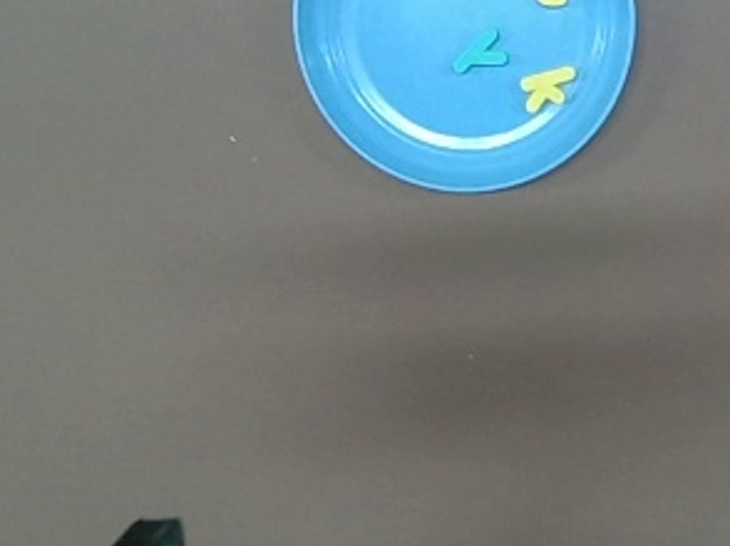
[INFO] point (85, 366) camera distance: 0.676 m
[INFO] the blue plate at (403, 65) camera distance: 0.570 m
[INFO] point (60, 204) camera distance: 0.647 m
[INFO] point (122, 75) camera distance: 0.615 m
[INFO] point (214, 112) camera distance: 0.610 m
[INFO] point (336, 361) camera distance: 0.640 m
